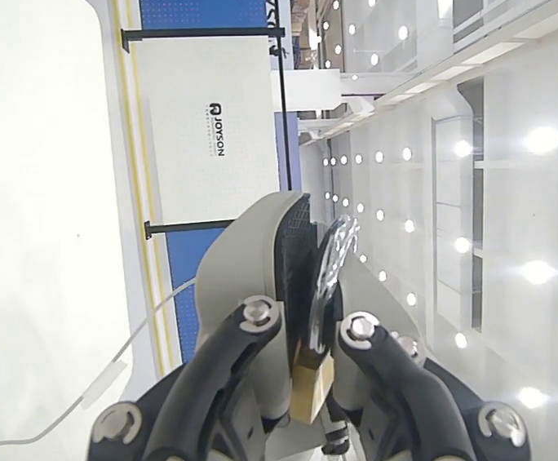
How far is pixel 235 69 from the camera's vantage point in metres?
3.063

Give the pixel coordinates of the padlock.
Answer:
(310,387)

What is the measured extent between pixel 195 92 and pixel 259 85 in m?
0.497

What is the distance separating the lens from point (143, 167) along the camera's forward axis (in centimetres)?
321.8

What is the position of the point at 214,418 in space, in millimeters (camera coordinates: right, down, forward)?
(-12, 36, 75)

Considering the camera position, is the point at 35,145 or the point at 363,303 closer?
the point at 363,303

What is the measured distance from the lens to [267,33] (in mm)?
3017

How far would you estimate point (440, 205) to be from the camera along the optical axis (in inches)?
261.44

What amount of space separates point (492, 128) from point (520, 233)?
164.1 centimetres

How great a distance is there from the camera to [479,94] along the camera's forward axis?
18.670 ft

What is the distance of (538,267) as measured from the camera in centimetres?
517.7

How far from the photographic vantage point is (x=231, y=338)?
0.089 m

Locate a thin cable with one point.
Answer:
[56,422]

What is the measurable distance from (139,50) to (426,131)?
5203 mm

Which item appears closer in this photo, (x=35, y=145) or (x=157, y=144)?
(x=35, y=145)

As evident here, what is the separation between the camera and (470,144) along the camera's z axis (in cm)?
596.3

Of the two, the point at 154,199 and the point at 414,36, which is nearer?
the point at 154,199

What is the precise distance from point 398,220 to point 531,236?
8.781 feet

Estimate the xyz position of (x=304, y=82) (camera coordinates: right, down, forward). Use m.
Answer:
(0.434, -2.483, 6.540)
